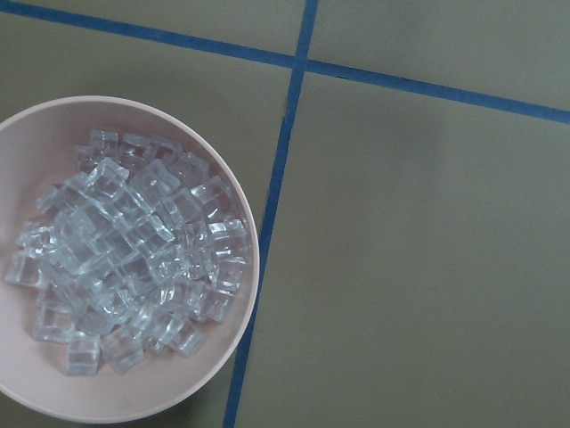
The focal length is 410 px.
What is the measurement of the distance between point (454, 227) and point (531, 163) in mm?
83

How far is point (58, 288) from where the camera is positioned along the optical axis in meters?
0.297

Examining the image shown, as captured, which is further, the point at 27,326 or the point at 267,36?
the point at 267,36

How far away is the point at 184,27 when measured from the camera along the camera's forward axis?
339mm

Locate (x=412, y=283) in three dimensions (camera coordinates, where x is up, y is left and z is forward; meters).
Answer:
(-0.060, -0.107, 0.348)

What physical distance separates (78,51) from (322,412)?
0.365 m

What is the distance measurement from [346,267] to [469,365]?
135 millimetres

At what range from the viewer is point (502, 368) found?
1.151 feet

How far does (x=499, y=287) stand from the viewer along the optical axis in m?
0.348

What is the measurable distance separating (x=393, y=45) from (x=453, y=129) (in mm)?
86

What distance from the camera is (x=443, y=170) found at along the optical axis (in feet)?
1.129

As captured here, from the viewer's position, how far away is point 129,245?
28.8 cm

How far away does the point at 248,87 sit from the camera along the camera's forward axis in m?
0.341

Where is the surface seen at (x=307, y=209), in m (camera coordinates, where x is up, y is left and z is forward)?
(0.002, -0.018, 0.345)

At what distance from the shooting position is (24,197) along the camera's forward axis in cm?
30.1

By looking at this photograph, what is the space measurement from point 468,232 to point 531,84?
13.3 centimetres

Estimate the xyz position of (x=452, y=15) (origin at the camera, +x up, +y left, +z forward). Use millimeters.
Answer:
(163, -138, 339)

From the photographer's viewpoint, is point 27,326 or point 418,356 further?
point 418,356

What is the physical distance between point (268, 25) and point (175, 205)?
17.0 centimetres

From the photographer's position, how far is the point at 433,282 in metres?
0.348
